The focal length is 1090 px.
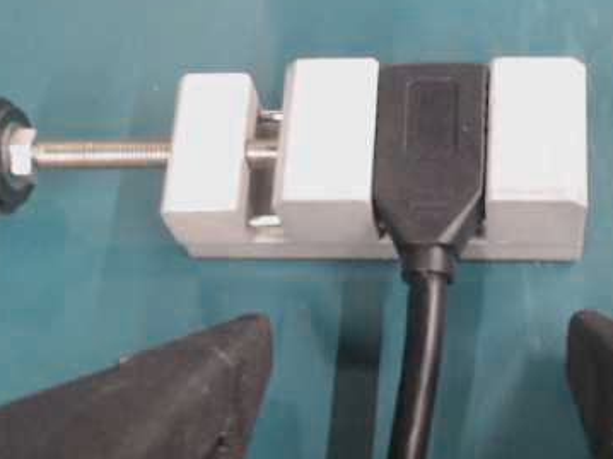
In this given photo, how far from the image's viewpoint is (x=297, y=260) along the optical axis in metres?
0.187

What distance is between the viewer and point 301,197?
16.5 cm

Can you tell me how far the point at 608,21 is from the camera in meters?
0.199

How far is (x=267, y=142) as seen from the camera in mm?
178

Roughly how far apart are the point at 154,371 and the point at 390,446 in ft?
0.144

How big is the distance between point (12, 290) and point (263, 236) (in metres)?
0.047

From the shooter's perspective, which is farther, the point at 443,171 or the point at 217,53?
the point at 217,53

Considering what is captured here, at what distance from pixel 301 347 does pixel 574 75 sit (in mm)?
62

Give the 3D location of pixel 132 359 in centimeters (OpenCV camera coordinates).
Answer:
(-2.2, 1.6, 13.7)

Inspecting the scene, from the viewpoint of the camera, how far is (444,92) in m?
0.169

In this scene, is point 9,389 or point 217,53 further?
point 217,53

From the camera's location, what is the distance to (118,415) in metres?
0.114

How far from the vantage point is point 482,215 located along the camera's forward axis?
0.548 feet

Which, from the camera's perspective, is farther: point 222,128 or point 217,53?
point 217,53

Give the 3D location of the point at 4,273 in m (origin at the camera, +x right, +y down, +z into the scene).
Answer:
(-0.053, 0.008, 0.195)

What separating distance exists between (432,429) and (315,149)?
48mm

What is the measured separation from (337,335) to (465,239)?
0.030m

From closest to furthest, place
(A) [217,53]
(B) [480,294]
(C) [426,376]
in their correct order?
(C) [426,376]
(B) [480,294]
(A) [217,53]

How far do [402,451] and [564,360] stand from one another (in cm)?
3.5

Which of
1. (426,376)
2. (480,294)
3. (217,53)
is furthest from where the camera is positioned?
(217,53)

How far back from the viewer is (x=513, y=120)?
6.44 inches

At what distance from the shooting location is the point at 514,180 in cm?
16.0

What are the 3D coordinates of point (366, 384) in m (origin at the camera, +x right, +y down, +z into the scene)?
(0.010, 0.025, 0.177)
